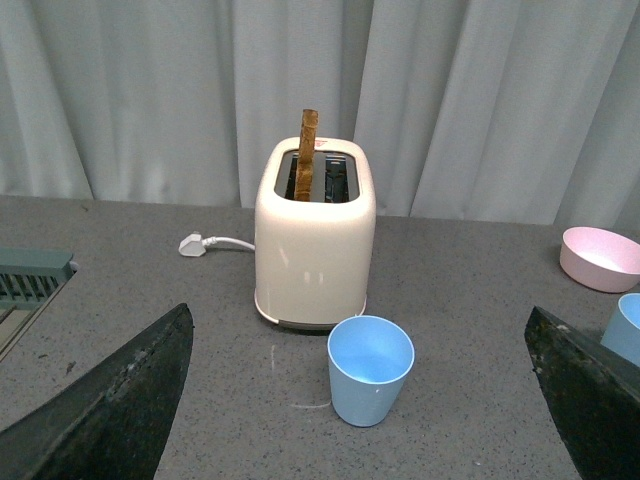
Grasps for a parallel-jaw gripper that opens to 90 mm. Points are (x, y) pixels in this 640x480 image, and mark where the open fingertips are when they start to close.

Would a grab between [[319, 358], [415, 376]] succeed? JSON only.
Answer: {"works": true}

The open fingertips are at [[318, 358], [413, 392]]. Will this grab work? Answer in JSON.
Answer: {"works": true}

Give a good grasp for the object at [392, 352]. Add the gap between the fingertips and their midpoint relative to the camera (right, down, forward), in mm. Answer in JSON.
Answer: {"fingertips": [[319, 356], [415, 378]], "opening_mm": 90, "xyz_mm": [44, 113, 369]}

